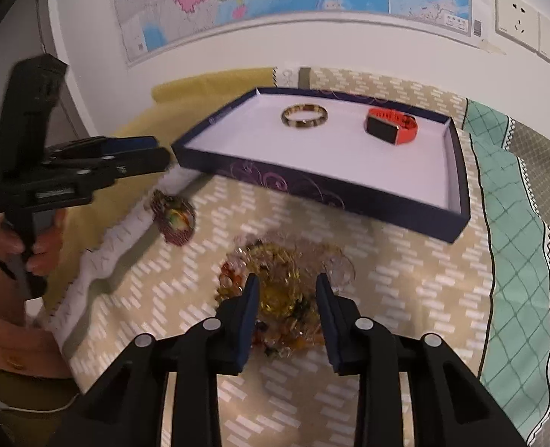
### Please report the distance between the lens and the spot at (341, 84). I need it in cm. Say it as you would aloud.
thirty-three centimetres

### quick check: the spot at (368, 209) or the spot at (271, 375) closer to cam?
the spot at (271, 375)

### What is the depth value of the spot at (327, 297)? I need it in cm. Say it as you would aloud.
ten centimetres

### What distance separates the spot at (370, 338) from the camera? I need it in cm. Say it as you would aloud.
seven centimetres

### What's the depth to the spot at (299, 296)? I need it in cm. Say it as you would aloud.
thirteen centimetres

